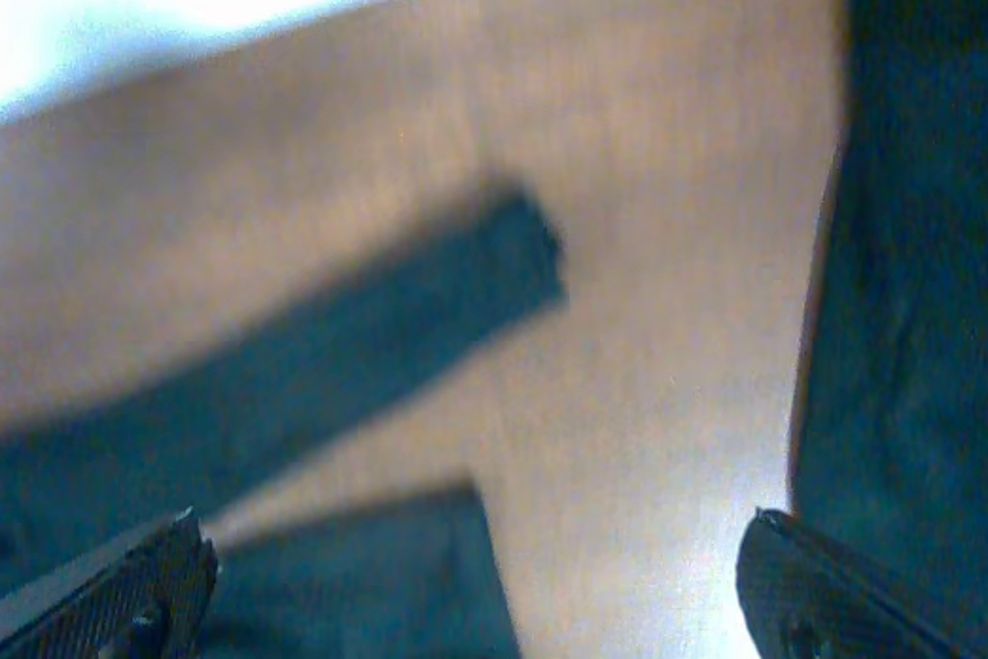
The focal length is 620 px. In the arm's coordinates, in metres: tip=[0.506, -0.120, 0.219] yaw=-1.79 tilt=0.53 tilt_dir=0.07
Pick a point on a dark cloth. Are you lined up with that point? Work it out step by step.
Dark cloth: pixel (952, 319)
Going straight down, the gripper lands at: (549, 417)
Error right in the picture ≈ 0.188 m
Error up in the picture ≈ 0.049 m
Picture right, in the arm's axes = (cos(yaw), sin(yaw)) = (cos(-1.79), sin(-1.79)) = (-0.217, -0.976)
Picture up, in the arm's axes = (-sin(yaw), cos(yaw)) = (0.976, -0.217)
Move = error right · picture right + error up · picture up = 0.188 · (-0.217, -0.976) + 0.049 · (0.976, -0.217) = (0.007, -0.194) m
Goal = tip + move = (0.506, -0.120) + (0.007, -0.194) = (0.513, -0.314) m
Length of the move = √(0.007² + (-0.194)²) = 0.194 m
Lined up (within 0.02 m)? 0.194 ≥ 0.02, so no
